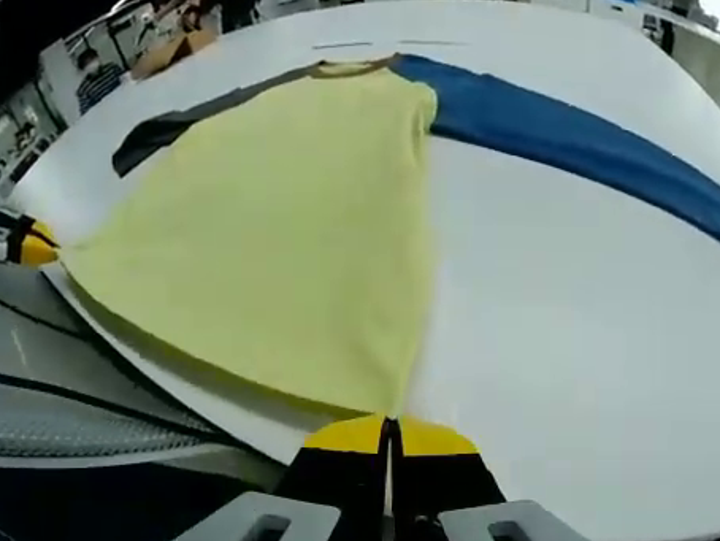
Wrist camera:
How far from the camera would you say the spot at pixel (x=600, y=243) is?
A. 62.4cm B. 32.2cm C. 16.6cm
C. 16.6cm
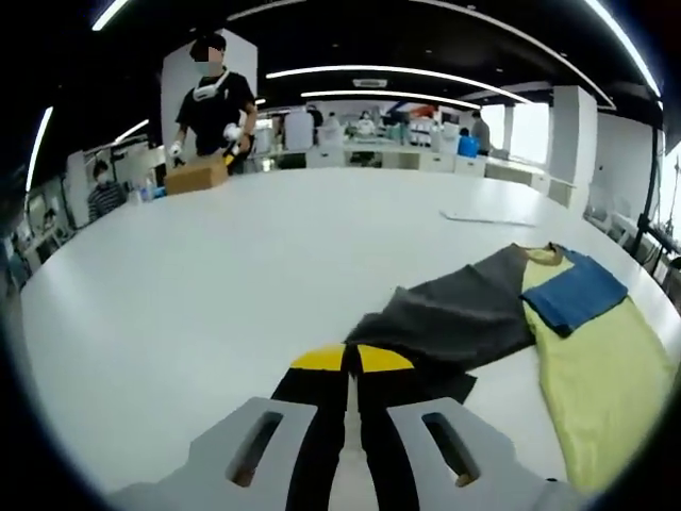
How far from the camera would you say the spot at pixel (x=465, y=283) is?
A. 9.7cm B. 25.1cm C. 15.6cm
B. 25.1cm
